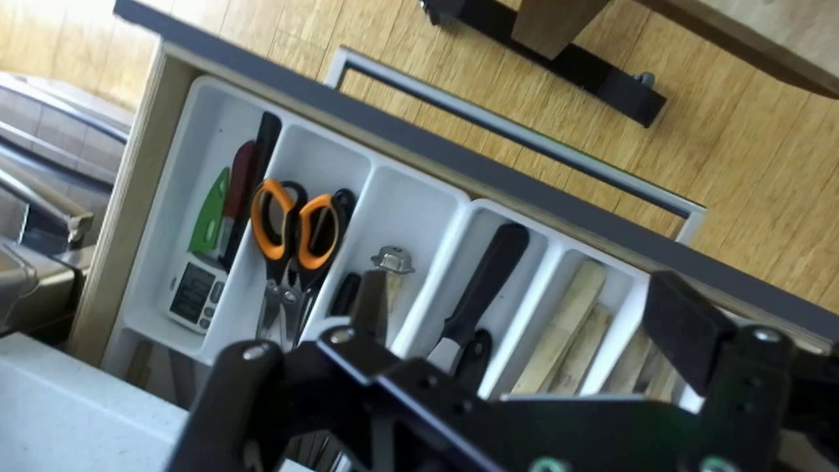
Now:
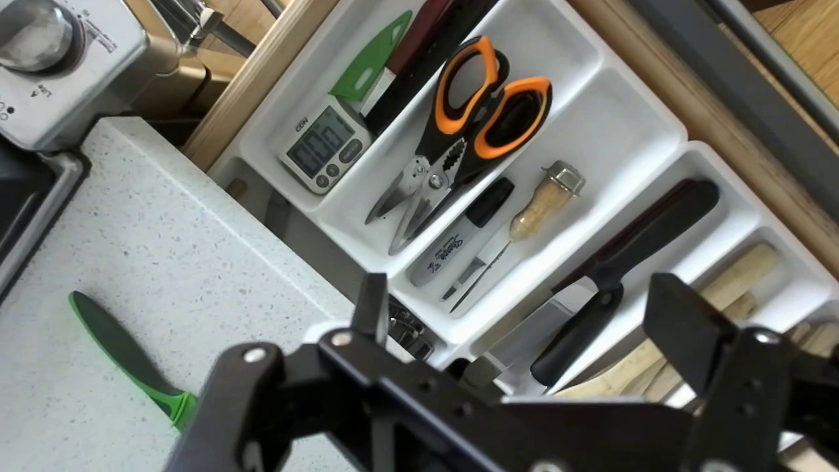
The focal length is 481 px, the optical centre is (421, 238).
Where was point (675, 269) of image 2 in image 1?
[521, 304]
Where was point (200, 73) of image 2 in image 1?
[68, 276]
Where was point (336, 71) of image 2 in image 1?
[188, 231]
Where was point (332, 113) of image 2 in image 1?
[193, 266]
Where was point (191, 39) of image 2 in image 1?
[70, 244]
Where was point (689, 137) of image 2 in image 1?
[471, 198]
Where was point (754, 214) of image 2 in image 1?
[556, 242]
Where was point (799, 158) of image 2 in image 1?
[532, 200]
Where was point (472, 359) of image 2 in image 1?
hidden
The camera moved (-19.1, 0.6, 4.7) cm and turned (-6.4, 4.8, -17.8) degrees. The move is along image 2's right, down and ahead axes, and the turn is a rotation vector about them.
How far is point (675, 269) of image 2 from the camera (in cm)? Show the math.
Match in image 1: (521, 304)
Lens distortion: small
Corrected for the turn = (521, 304) rotated by (6.4, -4.8, 17.8) degrees = (463, 271)
Parallax in x = 463 - 675 = -212 px
Pixels from centre = 463 - 421 = 42 px
Depth = (focal length × move right - pixels from centre × move ahead) / parallax = (481 × (-19.1) - 42 × 4.7) / (-212) = (-9187.1 - 197.4) / (-212) = -9384.5 / (-212) = 44.3 cm
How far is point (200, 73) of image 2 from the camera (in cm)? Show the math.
Match in image 1: (68, 276)
Lens distortion: small
Corrected for the turn = (68, 276) rotated by (6.4, -4.8, 17.8) degrees = (12, 99)
Parallax in x = 12 - 200 = -188 px
Pixels from centre = 12 - 421 = -409 px
Depth = (focal length × move right - pixels from centre × move ahead) / parallax = (481 × (-19.1) - (-409) × 4.7) / (-188) = (-9187.1 - (-1922.3)) / (-188) = -7264.8 / (-188) = 38.6 cm
